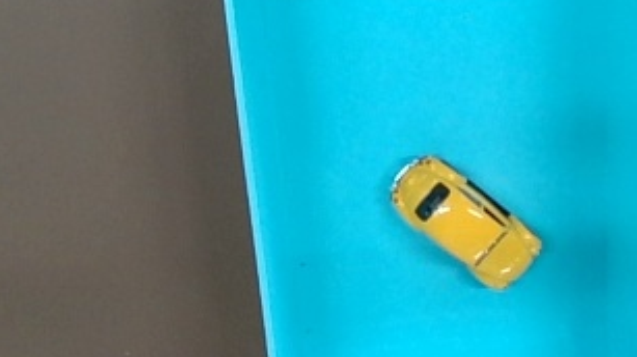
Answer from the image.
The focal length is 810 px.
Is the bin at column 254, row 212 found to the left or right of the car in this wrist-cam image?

Left

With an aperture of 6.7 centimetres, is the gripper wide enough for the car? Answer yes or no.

Yes

